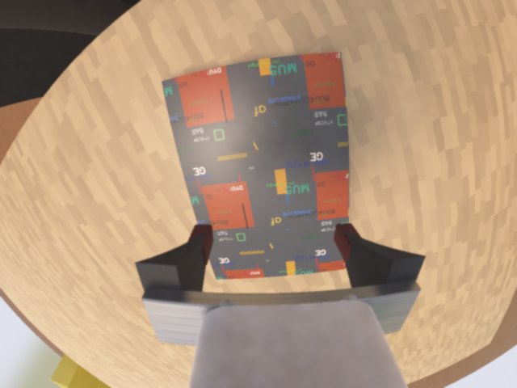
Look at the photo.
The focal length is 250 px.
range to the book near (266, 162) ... 16.5 centimeters
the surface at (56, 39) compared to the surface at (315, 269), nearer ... the surface at (315, 269)
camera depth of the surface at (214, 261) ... 20.6 centimeters
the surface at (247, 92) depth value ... 14.5 centimeters
